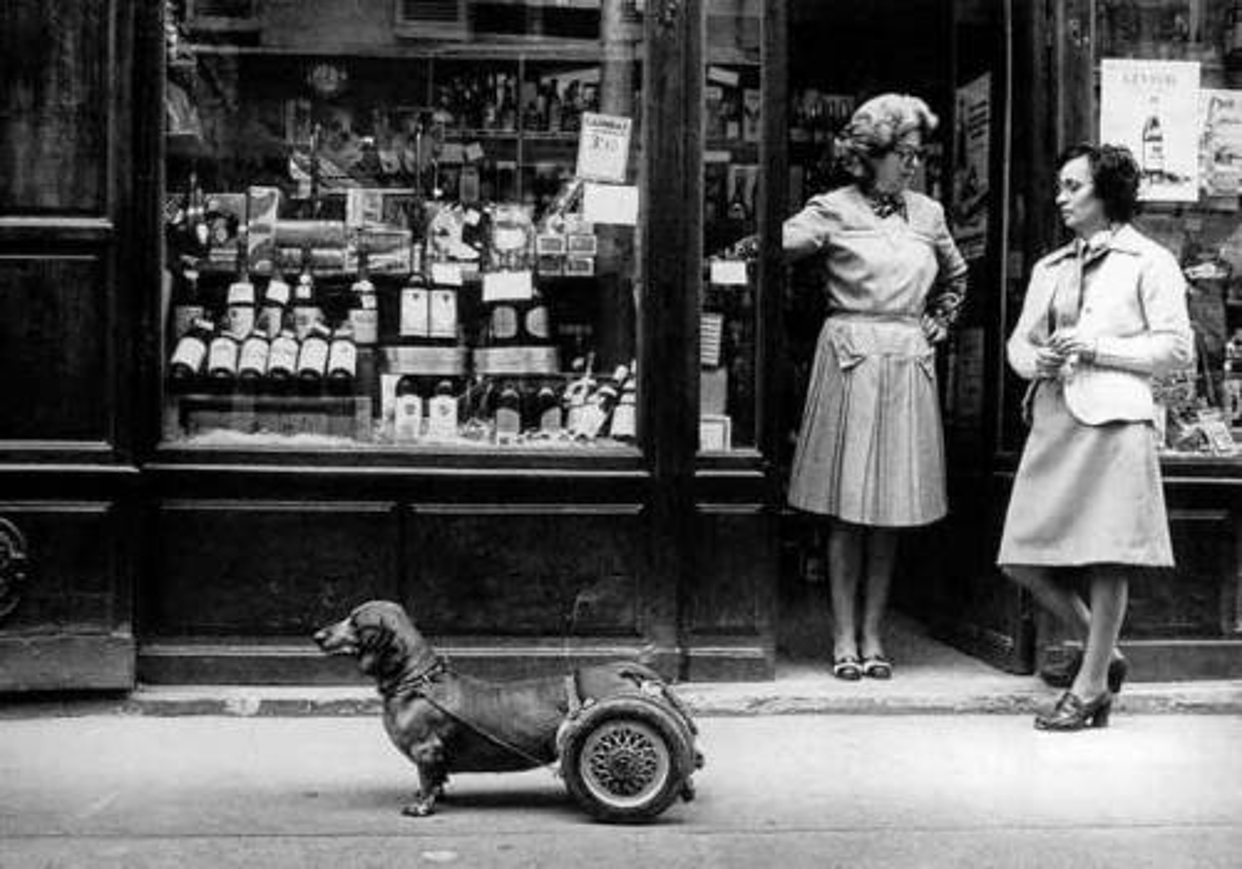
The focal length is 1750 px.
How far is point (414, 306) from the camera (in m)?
7.211
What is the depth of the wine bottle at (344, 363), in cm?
714.5
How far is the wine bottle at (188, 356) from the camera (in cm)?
698.8
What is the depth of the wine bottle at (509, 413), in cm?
717.2
